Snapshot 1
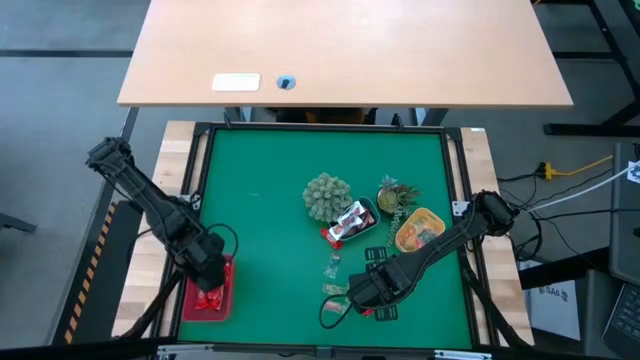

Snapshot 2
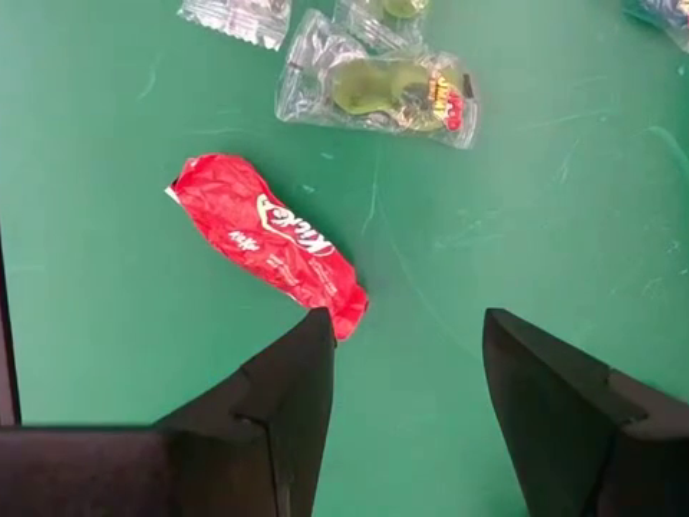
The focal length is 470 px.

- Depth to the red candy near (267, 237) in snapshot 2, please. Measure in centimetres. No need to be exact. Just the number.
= 17
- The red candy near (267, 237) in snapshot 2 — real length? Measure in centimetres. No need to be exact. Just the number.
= 9
